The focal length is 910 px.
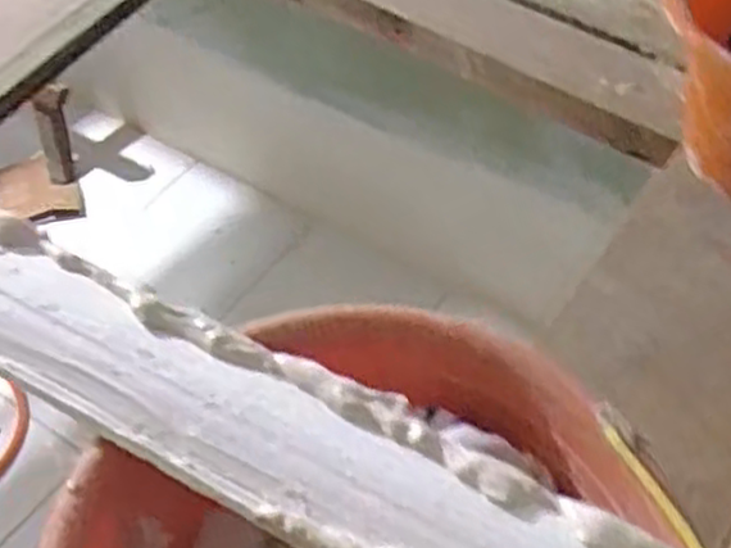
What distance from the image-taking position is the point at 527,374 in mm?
440

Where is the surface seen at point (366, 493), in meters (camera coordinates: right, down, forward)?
(0.000, 0.091, 0.383)

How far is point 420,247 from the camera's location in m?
2.106

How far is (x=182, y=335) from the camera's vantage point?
43.2 cm

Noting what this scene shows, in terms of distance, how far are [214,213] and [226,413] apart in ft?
6.813

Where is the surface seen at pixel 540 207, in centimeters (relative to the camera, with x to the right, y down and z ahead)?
(35.5, -13.5, 183.7)

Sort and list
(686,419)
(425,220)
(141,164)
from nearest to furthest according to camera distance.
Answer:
(686,419), (425,220), (141,164)

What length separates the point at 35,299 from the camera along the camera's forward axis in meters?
0.442

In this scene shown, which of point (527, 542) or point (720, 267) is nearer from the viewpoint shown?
point (527, 542)

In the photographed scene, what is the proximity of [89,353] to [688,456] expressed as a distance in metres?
0.422

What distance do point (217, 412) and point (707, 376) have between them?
41.1 centimetres

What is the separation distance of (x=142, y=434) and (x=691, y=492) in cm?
39.9

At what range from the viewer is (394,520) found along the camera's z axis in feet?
1.237

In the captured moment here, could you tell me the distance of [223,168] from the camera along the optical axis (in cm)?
237.2

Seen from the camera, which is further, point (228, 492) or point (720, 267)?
point (720, 267)

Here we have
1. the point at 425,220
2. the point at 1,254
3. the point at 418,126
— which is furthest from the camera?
the point at 425,220

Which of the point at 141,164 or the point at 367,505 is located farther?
the point at 141,164

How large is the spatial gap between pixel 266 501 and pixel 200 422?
45 millimetres

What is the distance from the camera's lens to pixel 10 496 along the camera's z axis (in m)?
1.851

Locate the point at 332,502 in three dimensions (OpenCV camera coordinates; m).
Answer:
(-0.013, 0.095, 0.383)

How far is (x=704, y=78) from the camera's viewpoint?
706mm

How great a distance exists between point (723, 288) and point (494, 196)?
46.33 inches

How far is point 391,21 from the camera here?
1033mm
